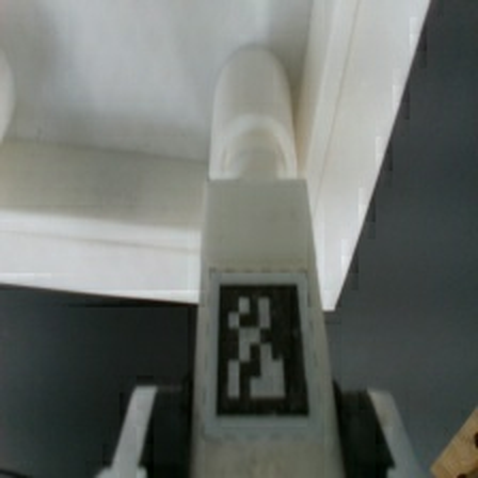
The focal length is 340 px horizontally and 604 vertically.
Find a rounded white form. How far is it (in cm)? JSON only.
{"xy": [257, 118], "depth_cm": 12.0}
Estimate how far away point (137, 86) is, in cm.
14.1
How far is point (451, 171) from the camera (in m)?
0.167
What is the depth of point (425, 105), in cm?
15.0
